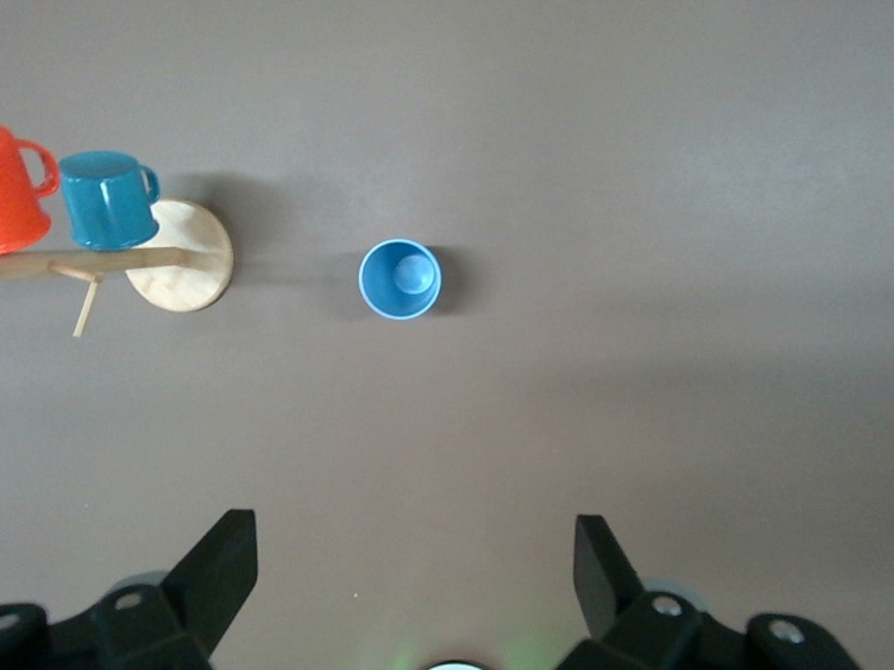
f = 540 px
### What do the fingertips have to move, sideways, up/down and forward/back, to reach the orange mug? (in mm)
To get to the orange mug: 289 millimetres left, 128 millimetres up and 222 millimetres forward.

